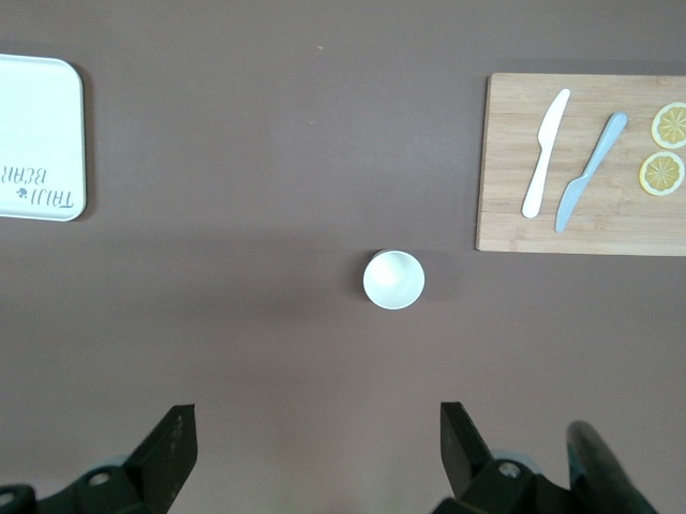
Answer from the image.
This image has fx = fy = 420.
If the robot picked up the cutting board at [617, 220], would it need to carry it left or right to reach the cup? Left.
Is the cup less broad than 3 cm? Nope.
